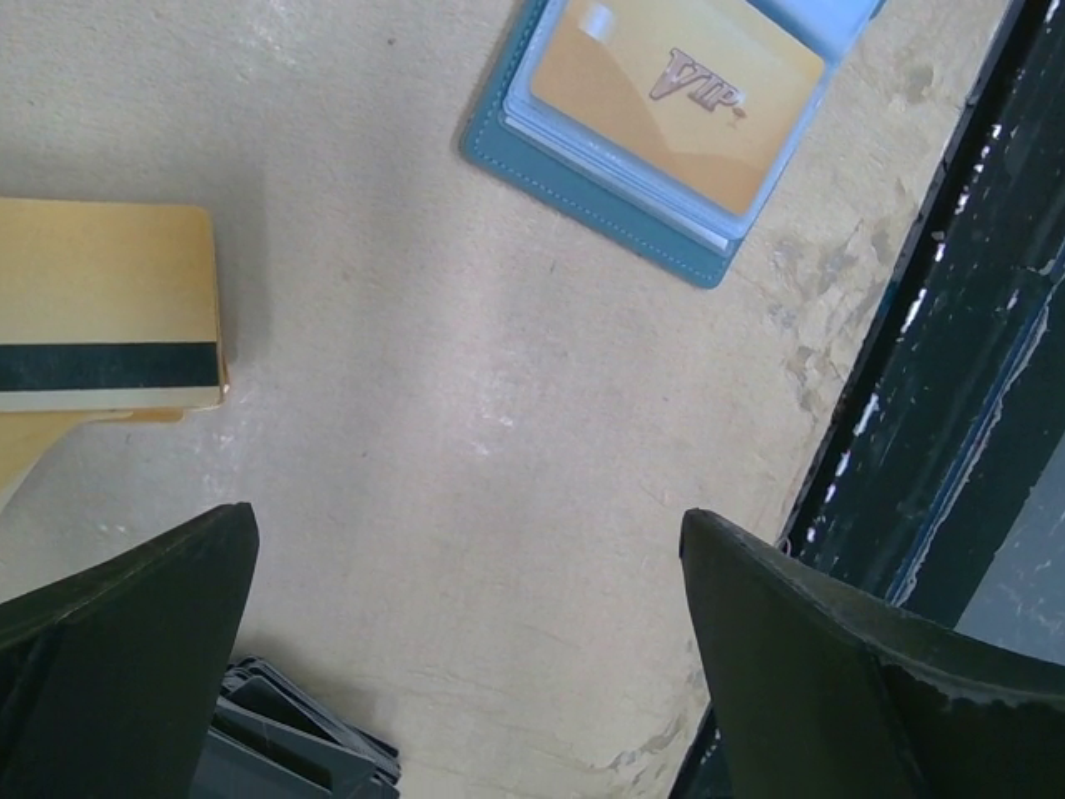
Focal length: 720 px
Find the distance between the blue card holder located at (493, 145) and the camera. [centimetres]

21.3

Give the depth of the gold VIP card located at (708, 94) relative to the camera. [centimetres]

21.9

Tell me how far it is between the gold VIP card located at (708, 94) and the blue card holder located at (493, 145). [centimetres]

6.9

